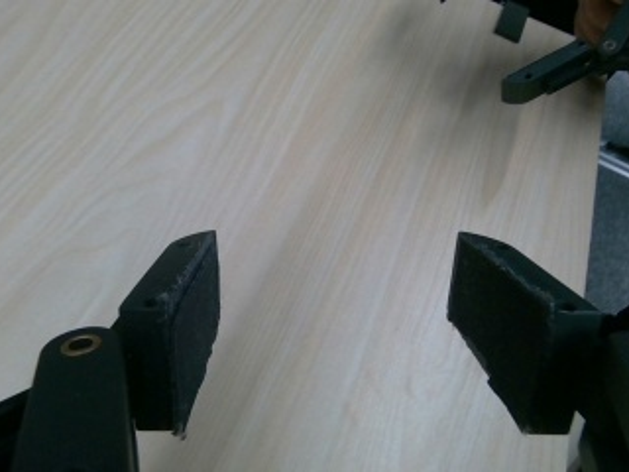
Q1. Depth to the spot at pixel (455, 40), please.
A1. 0.321 meters

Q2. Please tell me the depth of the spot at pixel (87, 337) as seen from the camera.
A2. 0.067 meters

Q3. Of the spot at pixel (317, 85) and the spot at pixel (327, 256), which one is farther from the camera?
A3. the spot at pixel (317, 85)

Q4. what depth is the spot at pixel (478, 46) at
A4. 0.322 meters

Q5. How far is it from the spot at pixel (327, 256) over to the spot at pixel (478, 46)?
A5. 0.216 meters

